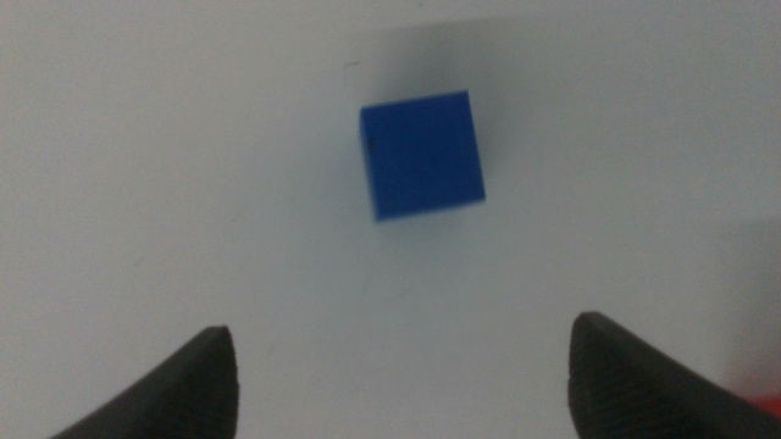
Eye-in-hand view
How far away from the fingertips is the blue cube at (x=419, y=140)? It's 6 inches.
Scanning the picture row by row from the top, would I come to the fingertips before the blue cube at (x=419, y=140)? No.
